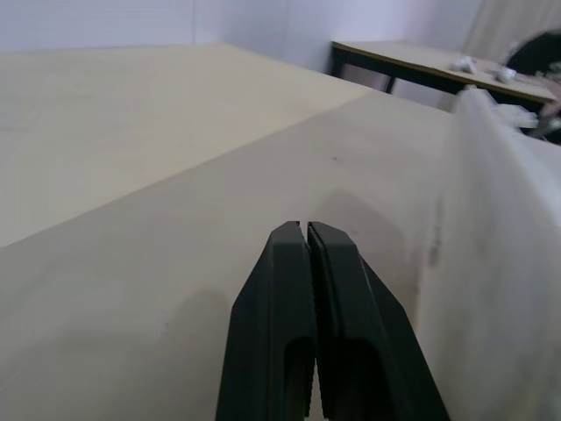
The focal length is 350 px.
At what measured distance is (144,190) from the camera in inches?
9.90

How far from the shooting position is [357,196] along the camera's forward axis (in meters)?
0.291

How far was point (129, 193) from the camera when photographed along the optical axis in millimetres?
245

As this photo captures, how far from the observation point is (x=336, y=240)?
7.9 centimetres

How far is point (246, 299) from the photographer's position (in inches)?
2.62

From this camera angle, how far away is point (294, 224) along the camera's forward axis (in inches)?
3.61

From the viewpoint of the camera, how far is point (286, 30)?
948 mm

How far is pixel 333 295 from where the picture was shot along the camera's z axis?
6.5 cm
